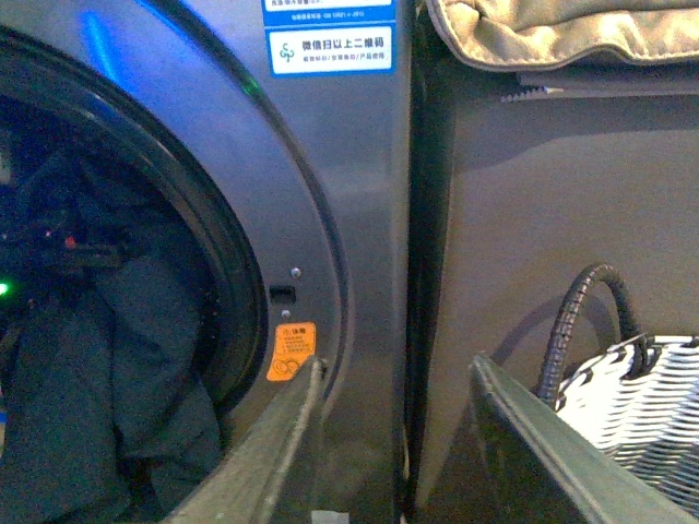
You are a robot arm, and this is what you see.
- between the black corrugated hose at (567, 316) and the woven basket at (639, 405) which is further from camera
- The woven basket.
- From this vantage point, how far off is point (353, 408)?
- 36.4 cm.
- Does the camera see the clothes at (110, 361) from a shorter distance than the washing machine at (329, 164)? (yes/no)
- No.
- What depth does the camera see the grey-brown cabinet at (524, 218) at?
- 28.1 cm.
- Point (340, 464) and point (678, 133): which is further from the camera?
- Point (340, 464).
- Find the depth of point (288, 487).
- 7.0 cm.
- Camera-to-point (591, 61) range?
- 21.1 cm.
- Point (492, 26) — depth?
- 19.9 cm.
